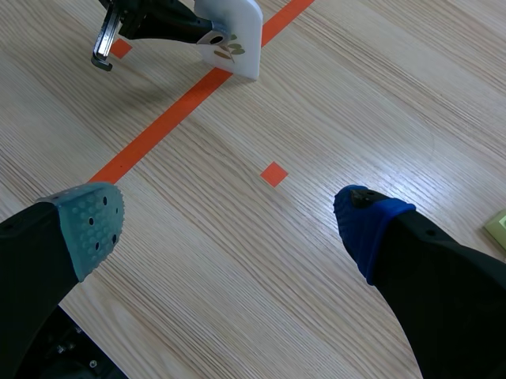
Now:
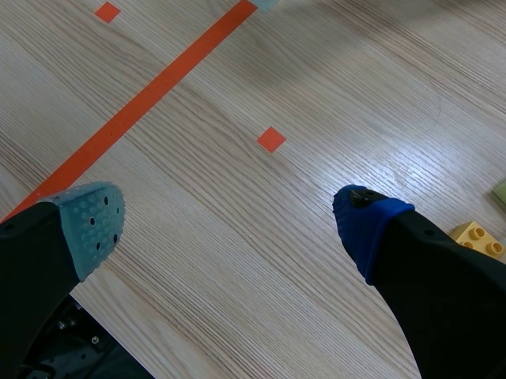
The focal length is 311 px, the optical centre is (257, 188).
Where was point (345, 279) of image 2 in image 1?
[344, 312]
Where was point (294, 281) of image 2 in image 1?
[295, 313]
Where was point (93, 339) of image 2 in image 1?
[91, 362]
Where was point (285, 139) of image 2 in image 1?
[287, 174]
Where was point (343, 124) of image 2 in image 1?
[342, 160]
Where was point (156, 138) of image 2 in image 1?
[164, 171]
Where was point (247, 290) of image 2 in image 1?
[249, 322]
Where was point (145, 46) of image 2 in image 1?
[154, 81]
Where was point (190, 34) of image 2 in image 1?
[198, 70]
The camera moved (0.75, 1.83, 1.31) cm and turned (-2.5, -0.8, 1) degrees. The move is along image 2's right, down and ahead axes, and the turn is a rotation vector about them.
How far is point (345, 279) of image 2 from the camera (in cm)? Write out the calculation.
Same point in image 1: (344, 312)
Lens distortion: small
With the camera's turn undone = (344, 312) rotated by (2.5, 0.8, -1) degrees = (349, 295)
Parallax in y = 295 - 279 = 16 px
Pixels from centre = 295 - 188 = 107 px
Depth = (focal length * move down - pixels from centre * move ahead) / parallax = (311 * 1.83 - 107 * 1.31) / 16 = (569.13 - 140.17) / 16 = 428.96 / 16 = 26.8 cm
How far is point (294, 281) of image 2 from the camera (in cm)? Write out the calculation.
Same point in image 1: (295, 313)
Lens distortion: small
With the camera's turn undone = (295, 313) rotated by (2.5, 0.8, -1) degrees = (301, 297)
Parallax in y = 297 - 281 = 16 px
Pixels from centre = 297 - 188 = 109 px
Depth = (focal length * move down - pixels from centre * move ahead) / parallax = (311 * 1.83 - 109 * 1.31) / 16 = (569.13 - 142.79) / 16 = 426.34 / 16 = 26.6 cm
